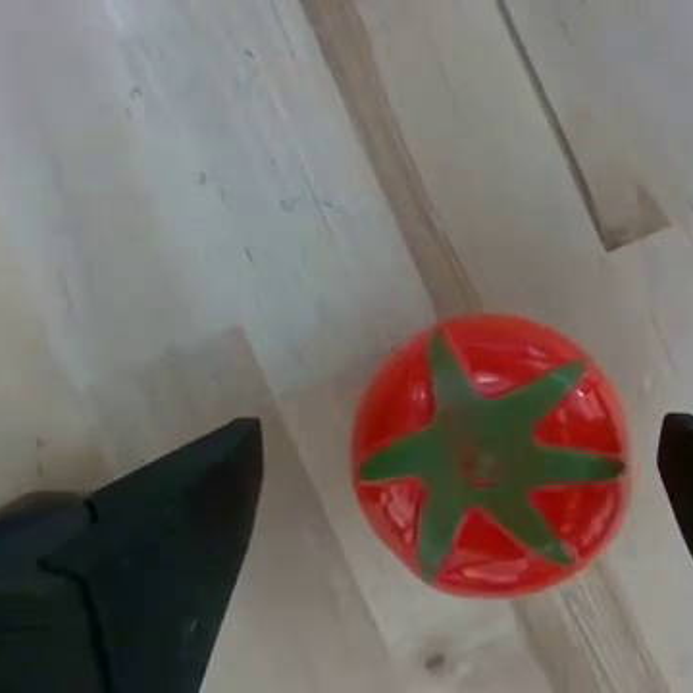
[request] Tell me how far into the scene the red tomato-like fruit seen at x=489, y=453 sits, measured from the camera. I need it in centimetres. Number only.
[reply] 10.5
